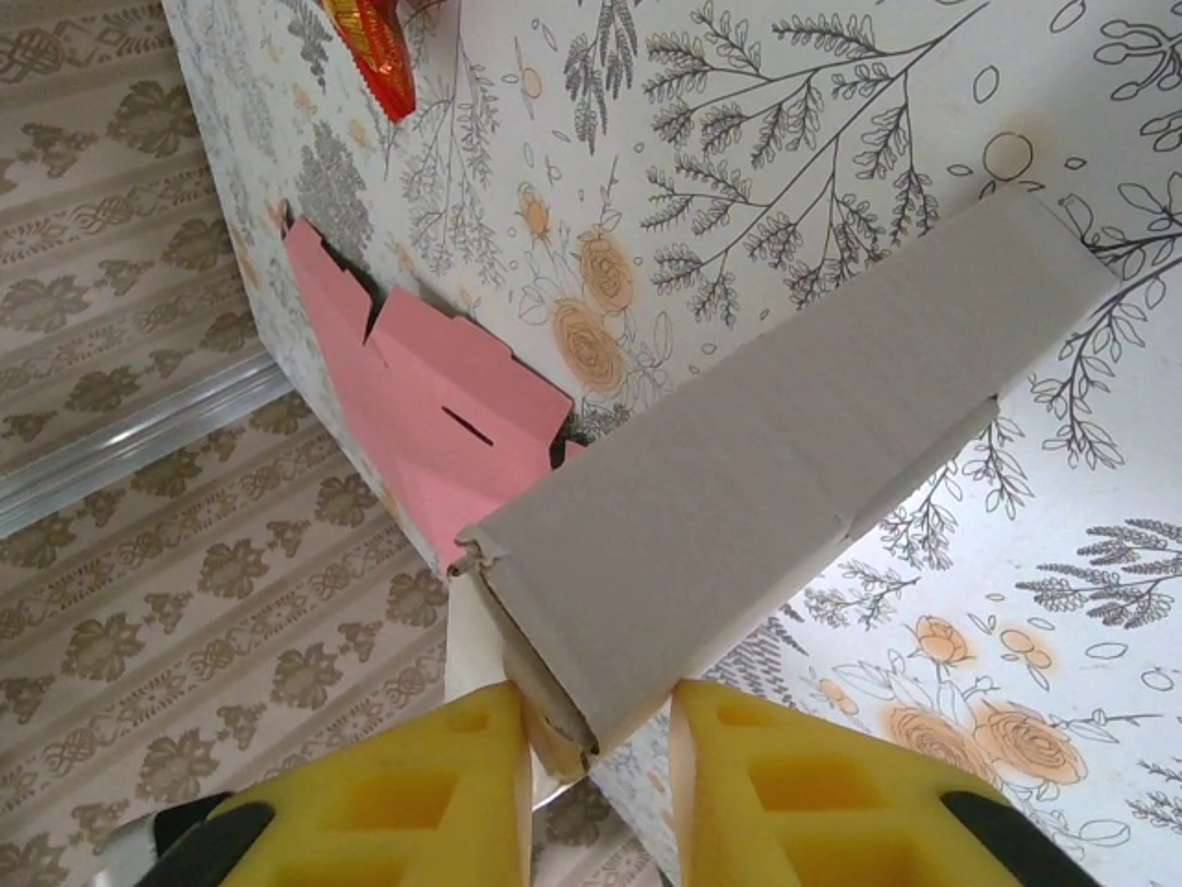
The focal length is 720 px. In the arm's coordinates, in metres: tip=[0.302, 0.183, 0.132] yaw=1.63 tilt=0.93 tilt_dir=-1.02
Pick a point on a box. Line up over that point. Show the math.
Box: pixel (776, 462)
Spot straight below the gripper: (1053, 328)
Gap right in the image ≈ -0.005 m
Gap up in the image ≈ 0.019 m (measured parallel to the ground, though from here the point appears below the landing spot)
Image right, in the arm's axes = (cos(yaw), sin(yaw)) = (cos(1.63), sin(1.63)) = (-0.059, 0.998)
Image up, in the arm's axes = (-sin(yaw), cos(yaw)) = (-0.998, -0.059)
Move = gap right × image right + gap up × image up = -0.005 × (-0.059, 0.998) + 0.019 × (-0.998, -0.059) = (-0.019, -0.006) m
Goal = tip + move = (0.302, 0.183) + (-0.019, -0.006) = (0.283, 0.177) m
Length of the move = √((-0.019)² + (-0.006)²) = 0.01992 m
Lined up before moving (within 0.02 m)? 0.01992 < 0.02, so yes
